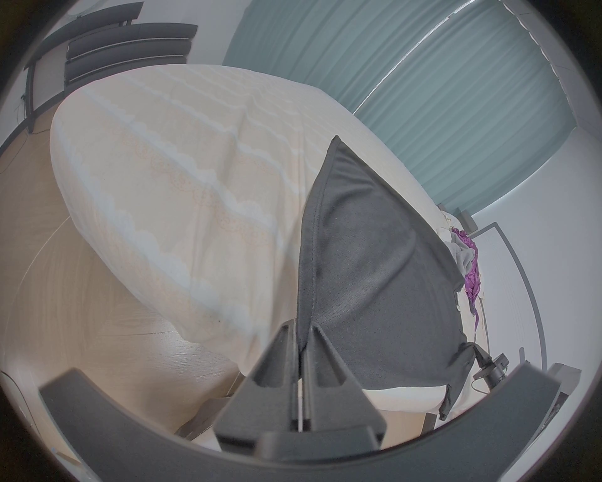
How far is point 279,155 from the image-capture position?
204 mm

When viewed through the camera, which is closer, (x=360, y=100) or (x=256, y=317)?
(x=256, y=317)

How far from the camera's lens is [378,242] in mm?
229

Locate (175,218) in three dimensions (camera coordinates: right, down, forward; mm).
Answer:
(-94, -17, 103)

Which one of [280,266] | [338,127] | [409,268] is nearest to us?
[280,266]

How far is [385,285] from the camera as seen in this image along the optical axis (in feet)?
0.632

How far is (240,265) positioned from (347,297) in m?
0.106

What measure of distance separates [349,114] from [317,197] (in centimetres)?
110.6

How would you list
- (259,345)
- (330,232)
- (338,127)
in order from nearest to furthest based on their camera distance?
(259,345) → (330,232) → (338,127)

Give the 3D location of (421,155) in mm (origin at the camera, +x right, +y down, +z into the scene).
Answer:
(1148, -817, 1210)

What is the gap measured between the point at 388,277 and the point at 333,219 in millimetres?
109

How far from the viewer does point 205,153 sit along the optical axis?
0.140 m

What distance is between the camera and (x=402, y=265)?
234 millimetres

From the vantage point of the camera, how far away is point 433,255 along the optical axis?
1.151 feet

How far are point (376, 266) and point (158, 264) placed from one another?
225 millimetres

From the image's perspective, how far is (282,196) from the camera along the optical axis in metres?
0.172

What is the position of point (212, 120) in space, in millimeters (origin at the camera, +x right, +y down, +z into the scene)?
(-117, -160, 168)

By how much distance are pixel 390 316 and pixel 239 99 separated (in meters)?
0.430

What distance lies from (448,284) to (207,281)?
524 mm

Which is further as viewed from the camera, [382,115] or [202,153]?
[382,115]

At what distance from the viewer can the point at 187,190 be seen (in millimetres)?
116

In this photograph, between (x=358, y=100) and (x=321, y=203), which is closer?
(x=321, y=203)

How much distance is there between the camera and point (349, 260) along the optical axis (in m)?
0.179
